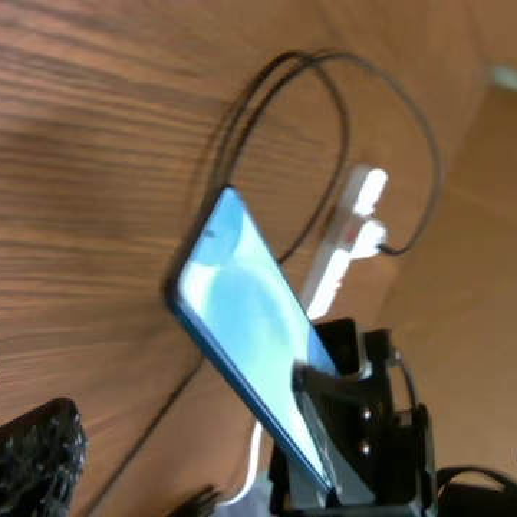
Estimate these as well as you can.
TCP to the phone seen at (243, 310) along tool axis: 101 millimetres.
lateral correction for the phone seen at (243, 310): Left by 29 millimetres.
